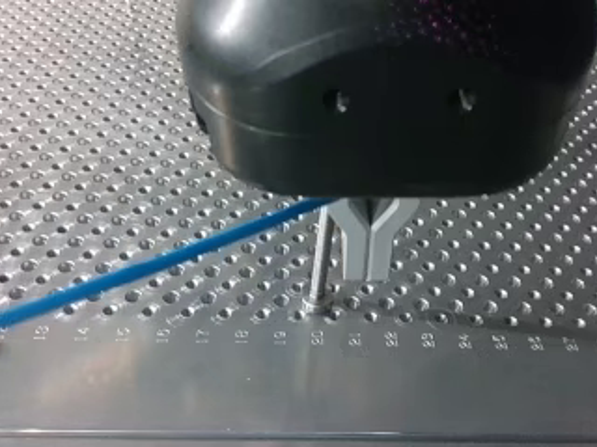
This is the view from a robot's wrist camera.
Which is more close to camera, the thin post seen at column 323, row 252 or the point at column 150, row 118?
The thin post seen at column 323, row 252

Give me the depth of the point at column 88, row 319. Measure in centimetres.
Approx. 30 centimetres

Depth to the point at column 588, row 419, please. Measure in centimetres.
Approx. 27 centimetres

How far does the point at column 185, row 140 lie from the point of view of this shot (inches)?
Approx. 17 inches

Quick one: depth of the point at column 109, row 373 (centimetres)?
Approx. 28 centimetres

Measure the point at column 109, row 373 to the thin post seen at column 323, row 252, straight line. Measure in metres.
Approx. 0.12 metres

